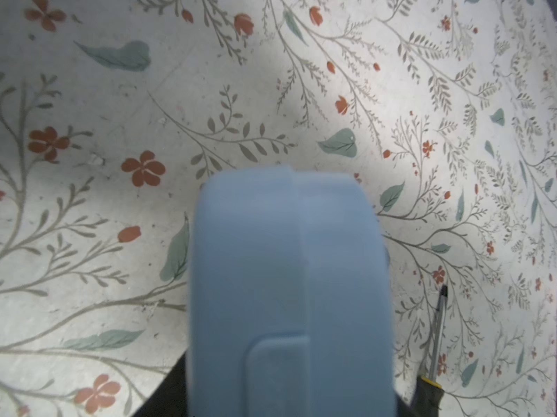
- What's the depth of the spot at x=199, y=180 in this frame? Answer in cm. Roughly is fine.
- Maybe 12 cm.
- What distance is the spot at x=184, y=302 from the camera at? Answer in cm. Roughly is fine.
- The depth is 12 cm.
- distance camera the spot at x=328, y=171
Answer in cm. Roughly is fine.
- The camera is 16 cm from the spot at x=328, y=171.
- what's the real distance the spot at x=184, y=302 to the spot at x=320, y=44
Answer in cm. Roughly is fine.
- Roughly 17 cm.
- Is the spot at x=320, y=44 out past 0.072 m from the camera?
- yep
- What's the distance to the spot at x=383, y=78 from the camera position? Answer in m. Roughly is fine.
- Roughly 0.18 m.
